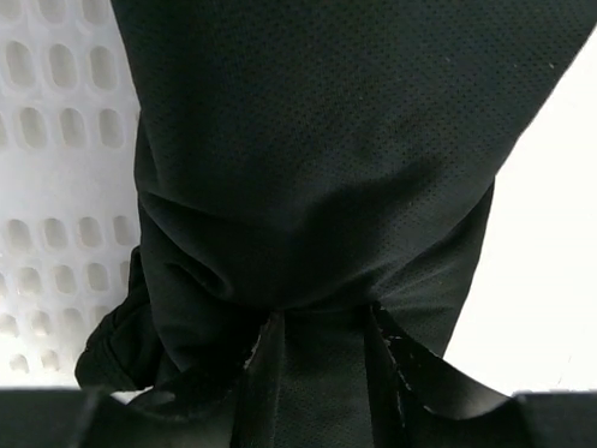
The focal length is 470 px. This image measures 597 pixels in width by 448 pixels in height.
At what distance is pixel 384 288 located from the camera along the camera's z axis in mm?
132

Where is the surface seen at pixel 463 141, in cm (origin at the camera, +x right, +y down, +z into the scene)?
(3.7, -1.9, 10.5)

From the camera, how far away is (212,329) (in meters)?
0.126

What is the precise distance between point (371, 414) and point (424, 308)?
3.8 centimetres

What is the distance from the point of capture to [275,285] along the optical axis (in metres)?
0.118

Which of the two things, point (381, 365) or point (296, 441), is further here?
point (296, 441)

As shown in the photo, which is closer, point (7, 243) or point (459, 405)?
point (459, 405)

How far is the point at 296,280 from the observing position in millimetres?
118

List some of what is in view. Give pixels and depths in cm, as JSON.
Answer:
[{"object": "black t-shirt", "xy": [335, 138], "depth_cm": 9.9}]

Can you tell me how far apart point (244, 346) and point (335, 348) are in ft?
0.141

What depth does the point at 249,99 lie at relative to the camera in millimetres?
93

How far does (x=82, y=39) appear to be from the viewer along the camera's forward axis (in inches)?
4.85

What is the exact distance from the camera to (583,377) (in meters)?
0.248

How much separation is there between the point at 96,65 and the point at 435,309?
0.122 m

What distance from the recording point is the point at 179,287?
0.402ft

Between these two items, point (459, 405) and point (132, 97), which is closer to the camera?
point (459, 405)

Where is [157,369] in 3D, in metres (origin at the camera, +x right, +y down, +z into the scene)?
(-0.044, 0.045, 0.146)

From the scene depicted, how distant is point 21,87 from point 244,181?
68 millimetres
